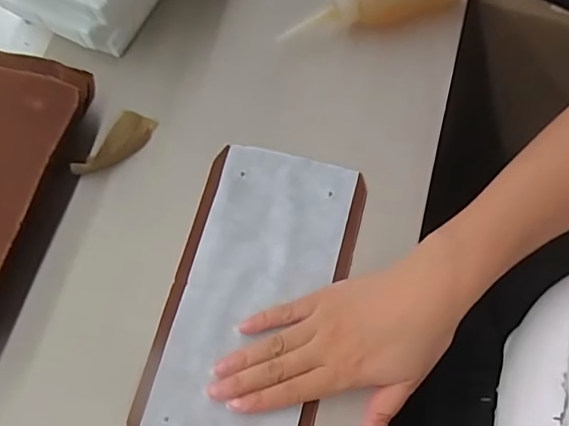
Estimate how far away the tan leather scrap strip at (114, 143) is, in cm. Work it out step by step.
Endpoints: (140, 114), (79, 176)
Actual size ≈ 7.2 cm
Apparent size = sqrt((140 - 79)^2 + (176 - 114)^2) = 87 px
Focal length ≈ 510 px
Distance from the camera = focal length * actual size / apparent size = 510 * 7.2 / 87 = 42.2 cm
